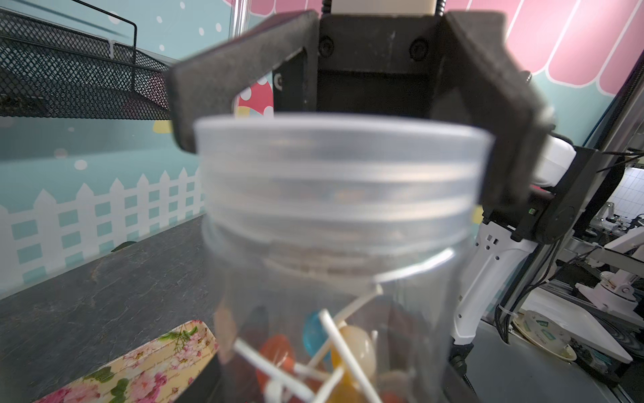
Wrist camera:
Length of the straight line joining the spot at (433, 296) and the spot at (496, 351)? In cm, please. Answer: 76.3 centimetres
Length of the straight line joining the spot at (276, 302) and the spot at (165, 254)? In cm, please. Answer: 67.7 centimetres
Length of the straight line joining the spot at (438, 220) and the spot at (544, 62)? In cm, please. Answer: 77.6 centimetres
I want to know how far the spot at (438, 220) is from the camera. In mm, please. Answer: 54 millimetres
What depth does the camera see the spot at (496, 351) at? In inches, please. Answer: 23.2 inches
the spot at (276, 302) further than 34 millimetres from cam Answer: yes
